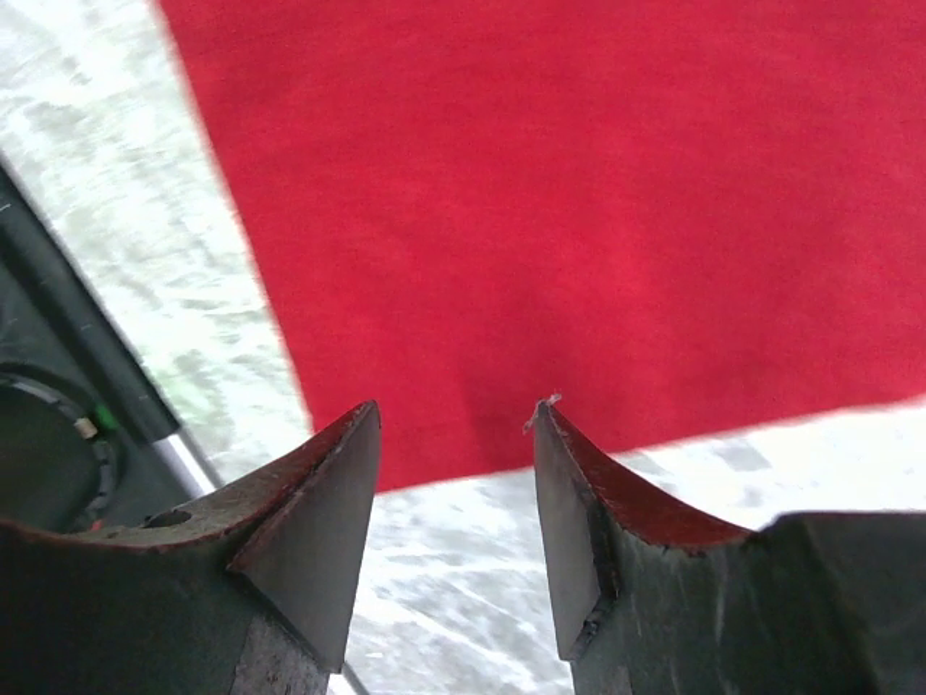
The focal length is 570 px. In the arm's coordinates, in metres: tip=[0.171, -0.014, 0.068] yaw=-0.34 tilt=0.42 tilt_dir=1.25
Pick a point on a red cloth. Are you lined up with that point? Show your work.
Red cloth: pixel (647, 210)
Spot straight below the gripper: (463, 322)
Error right in the image: about 0.060 m
Error up in the image: about 0.039 m
Image right, in the arm's axes = (cos(yaw), sin(yaw)) = (cos(-0.34), sin(-0.34)) = (0.943, -0.333)
Image up, in the arm's axes = (-sin(yaw), cos(yaw)) = (0.333, 0.943)
Move = error right * image right + error up * image up = 0.060 * (0.943, -0.333) + 0.039 * (0.333, 0.943) = (0.070, 0.017) m
New position = tip + move = (0.171, -0.014) + (0.070, 0.017) = (0.241, 0.003) m
Length of the move = sqrt(0.070^2 + 0.017^2) = 0.072 m
Lined up (within 0.02 m)? 0.072 >= 0.02, so no
